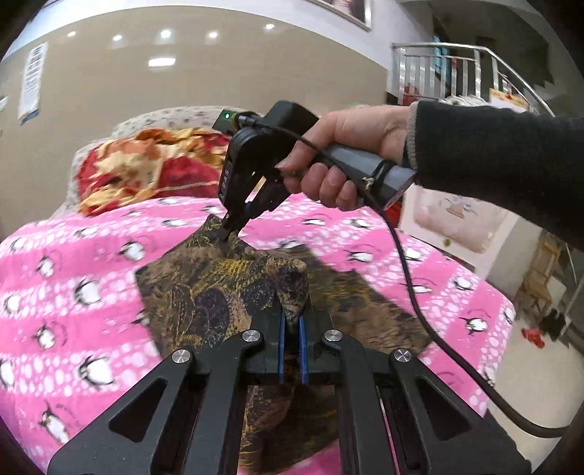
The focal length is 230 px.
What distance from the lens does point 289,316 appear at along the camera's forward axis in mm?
95

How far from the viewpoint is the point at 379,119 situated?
14.2 centimetres

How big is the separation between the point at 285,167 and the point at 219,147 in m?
0.834

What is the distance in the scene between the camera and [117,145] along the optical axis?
1.878 ft

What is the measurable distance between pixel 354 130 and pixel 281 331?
0.487 feet

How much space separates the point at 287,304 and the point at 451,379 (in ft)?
0.943

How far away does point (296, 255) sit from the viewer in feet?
1.350

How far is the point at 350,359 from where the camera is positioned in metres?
0.064

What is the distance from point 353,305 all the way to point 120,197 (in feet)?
1.981

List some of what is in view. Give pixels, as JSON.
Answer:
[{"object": "metal stair railing", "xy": [456, 73]}, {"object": "black cable", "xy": [408, 279]}, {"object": "pink penguin-print blanket", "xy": [73, 277]}]

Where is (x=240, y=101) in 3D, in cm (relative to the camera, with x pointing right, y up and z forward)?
(-29.6, 85.1, 119.0)

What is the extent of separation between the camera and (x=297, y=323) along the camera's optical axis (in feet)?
0.305

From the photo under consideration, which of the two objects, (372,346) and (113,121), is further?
(113,121)

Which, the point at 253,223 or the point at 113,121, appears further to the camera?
the point at 113,121

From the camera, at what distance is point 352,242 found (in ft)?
1.553

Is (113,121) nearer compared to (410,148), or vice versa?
(410,148)

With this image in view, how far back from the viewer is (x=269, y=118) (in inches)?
6.74

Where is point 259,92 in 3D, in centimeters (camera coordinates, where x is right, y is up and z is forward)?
(-18.5, 94.1, 122.5)
